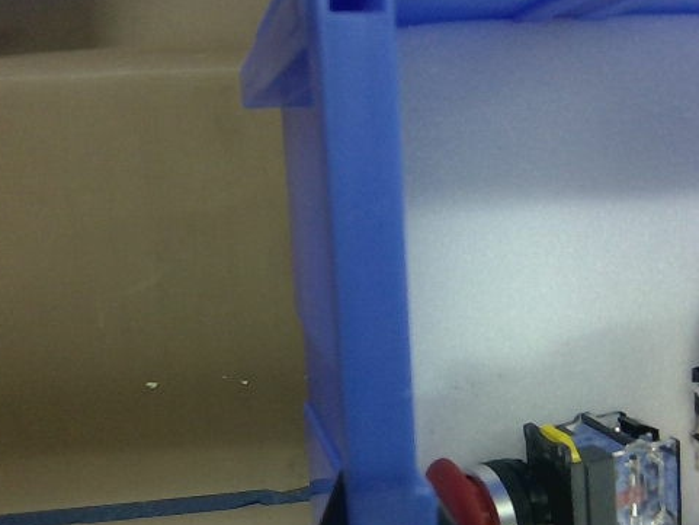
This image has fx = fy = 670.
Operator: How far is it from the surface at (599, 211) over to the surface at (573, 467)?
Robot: 3 in
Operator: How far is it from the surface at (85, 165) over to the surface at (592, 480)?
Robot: 11 in
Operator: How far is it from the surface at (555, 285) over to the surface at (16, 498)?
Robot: 12 in
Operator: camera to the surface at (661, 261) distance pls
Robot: 9 in
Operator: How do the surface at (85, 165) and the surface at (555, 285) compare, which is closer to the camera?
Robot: the surface at (555, 285)
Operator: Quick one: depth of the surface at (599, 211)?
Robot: 9 in
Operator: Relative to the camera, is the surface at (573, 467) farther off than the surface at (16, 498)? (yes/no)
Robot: no
